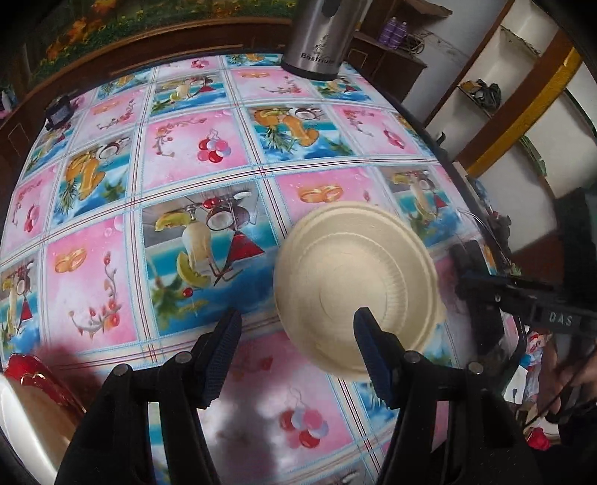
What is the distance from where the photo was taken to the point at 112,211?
181 millimetres

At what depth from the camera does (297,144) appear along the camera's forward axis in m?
0.268

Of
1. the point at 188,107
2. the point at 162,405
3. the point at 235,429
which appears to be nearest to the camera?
the point at 162,405

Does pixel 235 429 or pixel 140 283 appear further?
pixel 140 283

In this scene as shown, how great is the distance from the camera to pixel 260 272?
196 millimetres

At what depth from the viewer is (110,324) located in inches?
5.67

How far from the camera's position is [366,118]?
33.8 cm

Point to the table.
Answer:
(186, 157)

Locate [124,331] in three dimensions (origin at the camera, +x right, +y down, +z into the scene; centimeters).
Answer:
(-14.9, 6.9, 14.6)

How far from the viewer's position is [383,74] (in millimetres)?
1027

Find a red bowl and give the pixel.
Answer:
[33, 377]

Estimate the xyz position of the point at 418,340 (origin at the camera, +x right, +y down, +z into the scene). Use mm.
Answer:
(101, 75, 163)

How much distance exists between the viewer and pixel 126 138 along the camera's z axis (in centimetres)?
21.9

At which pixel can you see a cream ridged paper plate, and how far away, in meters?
(358, 283), 0.202 meters

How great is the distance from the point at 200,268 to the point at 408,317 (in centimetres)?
19.0

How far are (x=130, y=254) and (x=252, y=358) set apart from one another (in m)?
0.146

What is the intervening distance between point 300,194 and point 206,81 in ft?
0.973

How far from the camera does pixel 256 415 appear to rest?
148 mm

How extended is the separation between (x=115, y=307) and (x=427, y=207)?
15.19 inches

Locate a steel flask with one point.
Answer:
[317, 37]

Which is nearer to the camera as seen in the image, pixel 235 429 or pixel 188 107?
pixel 235 429
